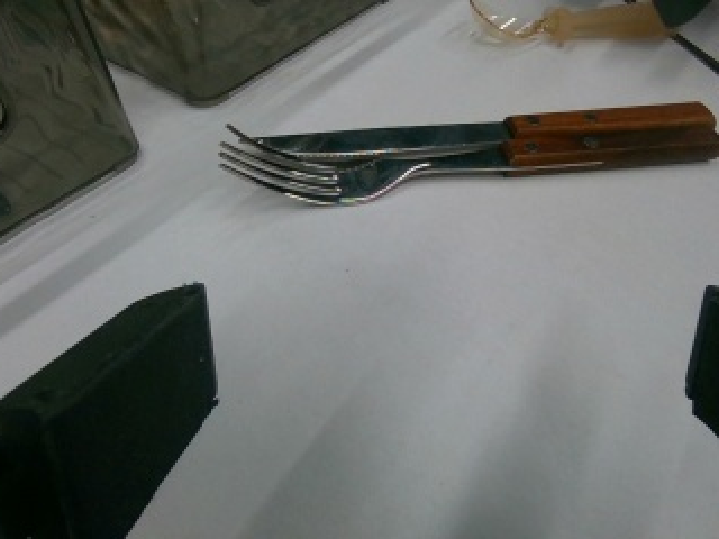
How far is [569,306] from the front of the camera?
0.503ft

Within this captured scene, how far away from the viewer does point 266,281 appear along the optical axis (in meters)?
0.16

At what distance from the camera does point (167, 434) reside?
0.07m

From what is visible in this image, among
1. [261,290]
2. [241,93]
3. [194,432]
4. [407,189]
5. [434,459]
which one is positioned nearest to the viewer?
[194,432]

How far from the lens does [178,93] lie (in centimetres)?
21.6

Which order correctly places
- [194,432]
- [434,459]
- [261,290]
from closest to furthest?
[194,432] < [434,459] < [261,290]

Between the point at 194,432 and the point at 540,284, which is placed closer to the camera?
the point at 194,432

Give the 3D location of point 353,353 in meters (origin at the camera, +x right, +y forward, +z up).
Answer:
(-0.001, 0.143, -0.025)

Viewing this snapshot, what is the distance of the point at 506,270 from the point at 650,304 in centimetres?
4.9

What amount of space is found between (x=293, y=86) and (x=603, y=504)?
0.20 metres

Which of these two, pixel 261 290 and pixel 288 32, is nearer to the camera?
pixel 261 290

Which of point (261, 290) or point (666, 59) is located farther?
point (666, 59)

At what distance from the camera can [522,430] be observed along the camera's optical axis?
0.13m

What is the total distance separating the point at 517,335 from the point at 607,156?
9.4 cm

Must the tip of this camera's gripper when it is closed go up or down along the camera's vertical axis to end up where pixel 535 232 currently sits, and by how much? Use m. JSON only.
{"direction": "up", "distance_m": 0.021}

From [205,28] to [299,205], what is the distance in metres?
0.08

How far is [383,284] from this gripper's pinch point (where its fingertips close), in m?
0.05

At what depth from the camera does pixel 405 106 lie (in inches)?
8.58

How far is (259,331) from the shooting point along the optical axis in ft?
0.48

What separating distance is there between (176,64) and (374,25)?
0.11 meters

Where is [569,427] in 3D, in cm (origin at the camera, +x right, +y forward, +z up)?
(5.8, 12.9, -4.4)

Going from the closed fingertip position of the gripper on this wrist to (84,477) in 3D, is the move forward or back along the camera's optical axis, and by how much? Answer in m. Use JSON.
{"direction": "back", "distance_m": 0.055}

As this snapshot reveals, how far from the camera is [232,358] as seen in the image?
0.14 meters

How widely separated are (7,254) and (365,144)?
0.12 meters

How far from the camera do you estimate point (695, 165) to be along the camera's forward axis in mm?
197

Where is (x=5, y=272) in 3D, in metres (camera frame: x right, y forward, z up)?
(-0.108, 0.161, -0.001)

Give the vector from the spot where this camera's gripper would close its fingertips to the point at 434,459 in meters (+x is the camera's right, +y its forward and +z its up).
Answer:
(-0.001, 0.013, -0.042)
